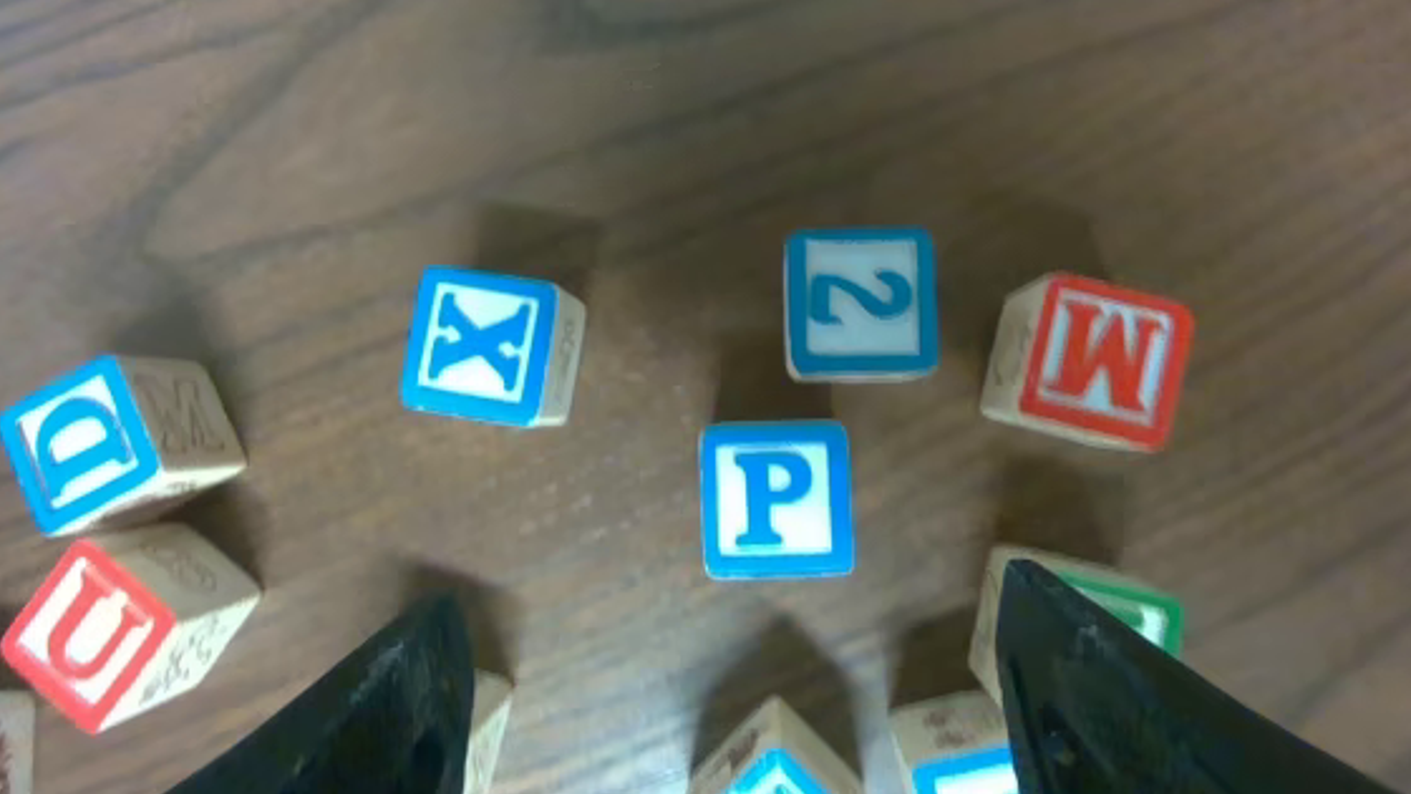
Does the block at pixel (129, 621) measure narrower than 2 cm? Reply YES or NO.
NO
Tell me which way the cube at pixel (119, 434) should move sideways to be centred in the frame.
right
Vertically in the frame, which direction is the cube at pixel (119, 434) from the block at pixel (129, 621): down or up?
up
what sideways direction should the block at pixel (129, 621) move in to be centred in the image horizontally?
right
